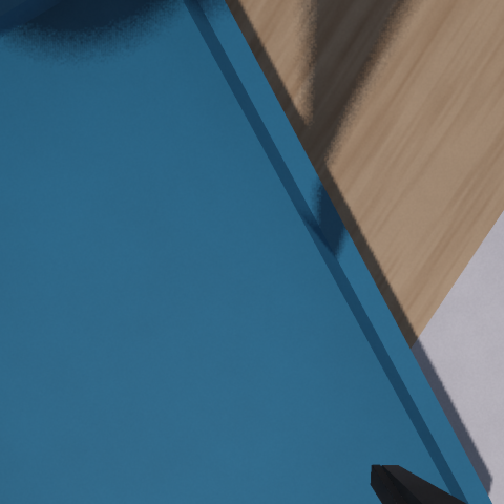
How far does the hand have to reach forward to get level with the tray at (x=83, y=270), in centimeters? Close to 7.2 centimeters.
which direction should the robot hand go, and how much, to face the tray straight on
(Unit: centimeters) The move is 1.3 centimeters to the left and 3.0 centimeters up.
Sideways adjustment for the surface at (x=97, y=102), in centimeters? About 0.8 centimeters to the left, I think.
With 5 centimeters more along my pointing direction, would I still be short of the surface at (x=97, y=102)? Yes
